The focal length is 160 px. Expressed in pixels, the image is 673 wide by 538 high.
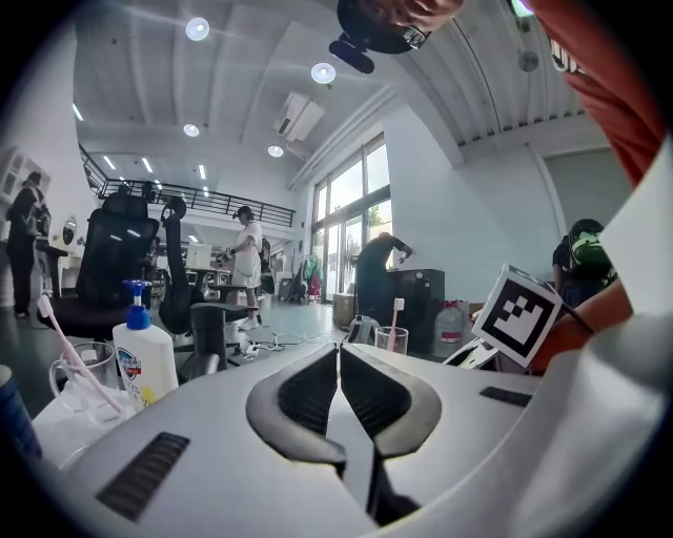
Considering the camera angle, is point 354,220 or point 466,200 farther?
point 354,220

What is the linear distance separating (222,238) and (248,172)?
117.61 inches

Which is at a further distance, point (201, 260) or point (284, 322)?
point (284, 322)

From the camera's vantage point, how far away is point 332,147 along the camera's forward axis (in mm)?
4387

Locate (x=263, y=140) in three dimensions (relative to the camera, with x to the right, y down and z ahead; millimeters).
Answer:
(-2829, -4920, 4967)

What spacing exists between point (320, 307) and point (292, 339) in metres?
2.62

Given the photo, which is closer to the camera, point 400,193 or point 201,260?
point 201,260

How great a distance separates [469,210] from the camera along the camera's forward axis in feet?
5.79

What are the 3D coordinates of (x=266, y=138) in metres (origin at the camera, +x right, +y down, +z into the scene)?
(-2.666, -4.929, 4.889)

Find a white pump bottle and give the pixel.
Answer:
[145, 358]

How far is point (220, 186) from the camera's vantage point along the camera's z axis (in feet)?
16.23

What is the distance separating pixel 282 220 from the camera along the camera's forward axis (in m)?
6.48

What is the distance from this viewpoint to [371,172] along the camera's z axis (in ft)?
12.58

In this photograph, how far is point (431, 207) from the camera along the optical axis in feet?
7.28

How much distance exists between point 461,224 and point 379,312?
1691 mm

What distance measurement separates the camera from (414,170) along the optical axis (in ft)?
8.04

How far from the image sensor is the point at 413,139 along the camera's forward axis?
2.44 metres

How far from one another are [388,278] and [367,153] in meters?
3.98
